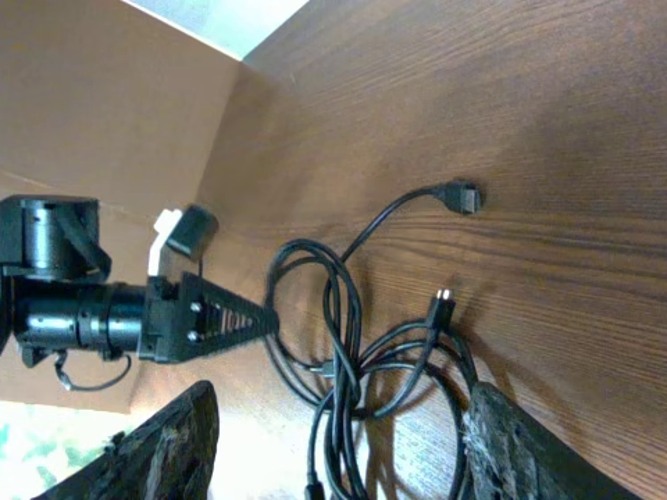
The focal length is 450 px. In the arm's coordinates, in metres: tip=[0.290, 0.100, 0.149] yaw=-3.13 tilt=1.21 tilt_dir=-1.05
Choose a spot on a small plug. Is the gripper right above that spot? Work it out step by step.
Small plug: pixel (439, 311)
Where the gripper would land: (666, 459)
Error right in the image: about -0.103 m
Error up in the image: about 0.095 m
Image right, in the arm's axes = (cos(yaw), sin(yaw)) = (cos(-3.13), sin(-3.13)) = (-1.000, -0.012)
Image up, in the arm's axes = (-sin(yaw), cos(yaw)) = (0.012, -1.000)
Move = error right * image right + error up * image up = -0.103 * (-1.000, -0.012) + 0.095 * (0.012, -1.000) = (0.104, -0.094) m
Goal = tip + move = (0.290, 0.100) + (0.104, -0.094) = (0.394, 0.006) m
Distance to move = sqrt(0.104^2 + (-0.094)^2) = 0.140 m
Lined up (within 0.02 m)? 0.140 >= 0.02, so no
